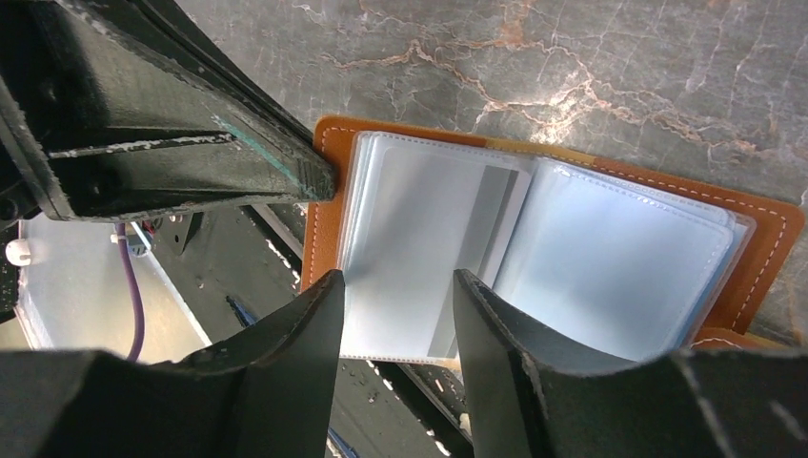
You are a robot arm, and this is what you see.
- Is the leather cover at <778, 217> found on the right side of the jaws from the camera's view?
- yes
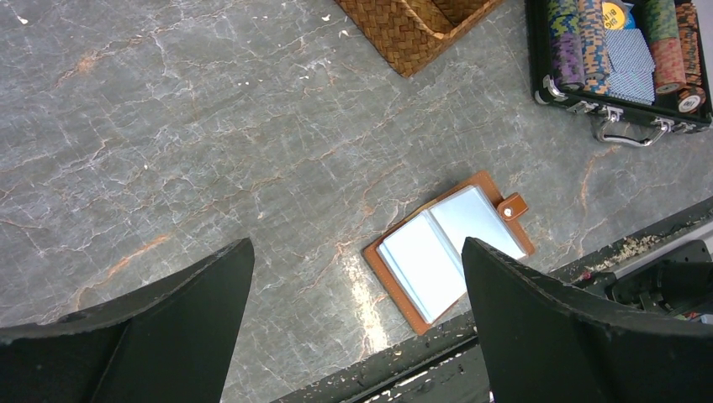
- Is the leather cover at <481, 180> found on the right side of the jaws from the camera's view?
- yes
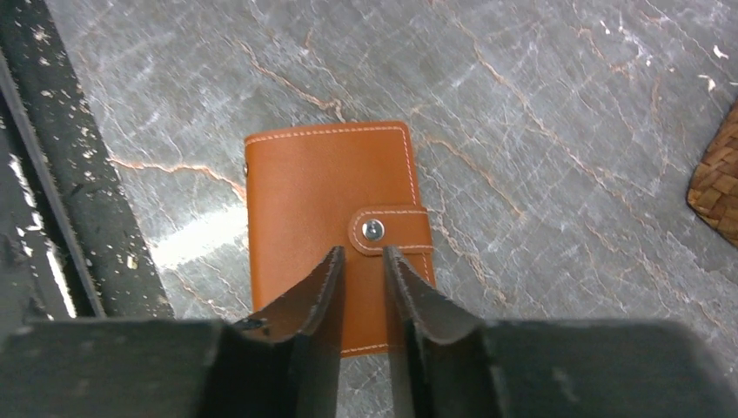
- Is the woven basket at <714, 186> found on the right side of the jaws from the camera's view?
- yes
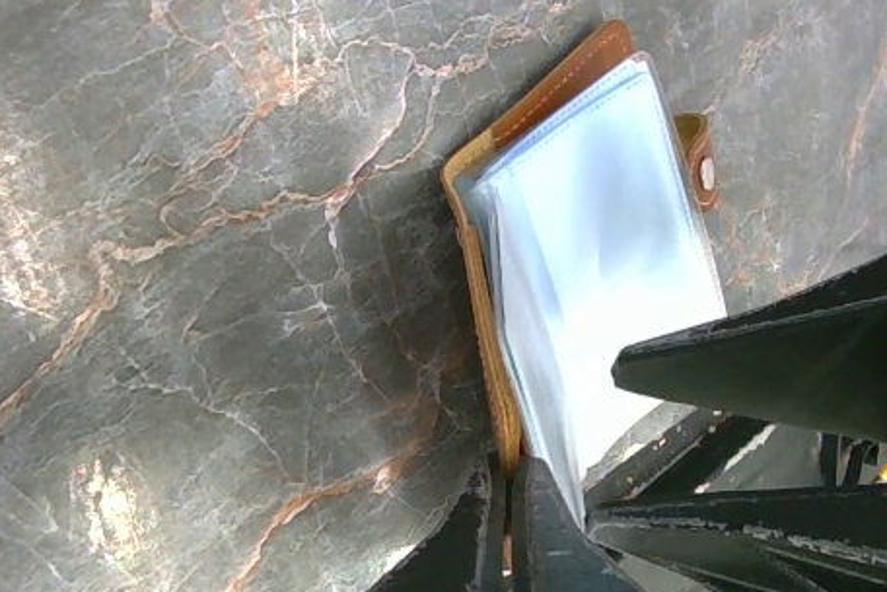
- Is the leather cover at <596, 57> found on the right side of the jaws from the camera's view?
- yes
